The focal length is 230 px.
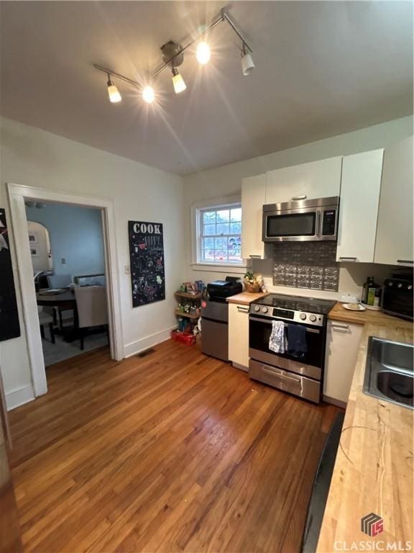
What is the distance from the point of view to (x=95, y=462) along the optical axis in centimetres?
163

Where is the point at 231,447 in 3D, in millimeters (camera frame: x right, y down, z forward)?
(185, 1311, 1744)

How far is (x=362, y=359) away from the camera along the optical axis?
51.0 inches

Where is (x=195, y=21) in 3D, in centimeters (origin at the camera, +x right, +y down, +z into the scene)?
(-6, -132, 118)

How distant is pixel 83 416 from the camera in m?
2.07

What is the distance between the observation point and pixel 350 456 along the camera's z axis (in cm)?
74

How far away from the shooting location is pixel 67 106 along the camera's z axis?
6.10 feet

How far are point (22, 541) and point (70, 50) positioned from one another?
2735 mm

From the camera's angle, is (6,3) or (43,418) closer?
(6,3)

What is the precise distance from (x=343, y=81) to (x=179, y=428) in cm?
295

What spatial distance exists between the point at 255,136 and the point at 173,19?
4.79 feet

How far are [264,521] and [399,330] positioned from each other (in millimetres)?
1536

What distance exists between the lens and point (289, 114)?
202 cm

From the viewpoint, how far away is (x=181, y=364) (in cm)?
294

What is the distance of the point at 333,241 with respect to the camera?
8.07ft

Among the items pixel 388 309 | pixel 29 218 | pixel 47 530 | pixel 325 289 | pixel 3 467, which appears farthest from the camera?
pixel 29 218

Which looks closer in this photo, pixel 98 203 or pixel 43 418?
pixel 43 418

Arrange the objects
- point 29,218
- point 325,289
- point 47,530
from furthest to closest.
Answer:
point 29,218
point 325,289
point 47,530

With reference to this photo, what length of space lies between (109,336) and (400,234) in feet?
11.1

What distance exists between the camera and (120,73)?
1.53 m

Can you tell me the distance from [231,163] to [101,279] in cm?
333

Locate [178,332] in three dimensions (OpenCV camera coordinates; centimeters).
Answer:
(-47, 92, 374)

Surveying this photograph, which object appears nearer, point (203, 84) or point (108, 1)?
point (108, 1)
